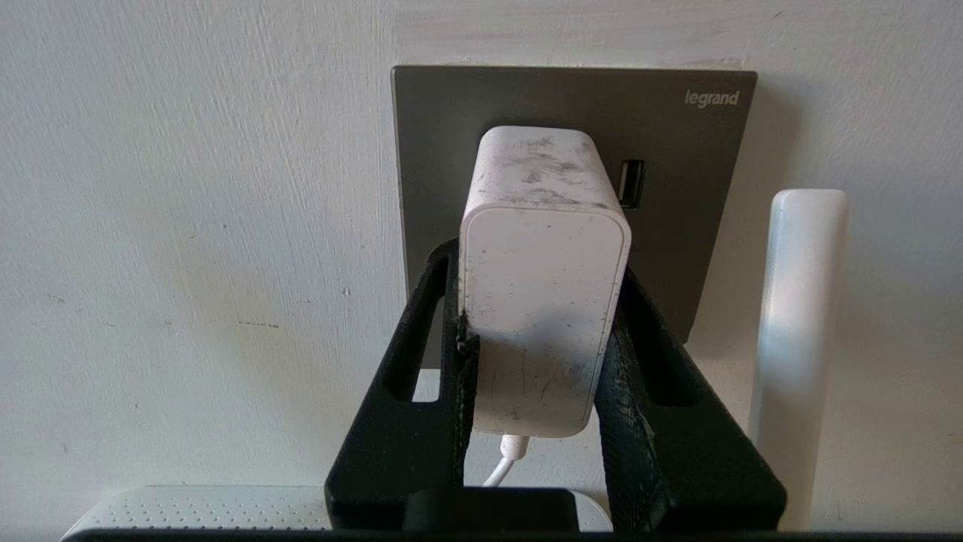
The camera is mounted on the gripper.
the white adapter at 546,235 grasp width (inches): 1.2
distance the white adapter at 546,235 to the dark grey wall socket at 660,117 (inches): 2.4
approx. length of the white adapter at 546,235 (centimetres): 7.3
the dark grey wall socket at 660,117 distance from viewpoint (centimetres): 12.5
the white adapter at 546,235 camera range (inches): 3.5
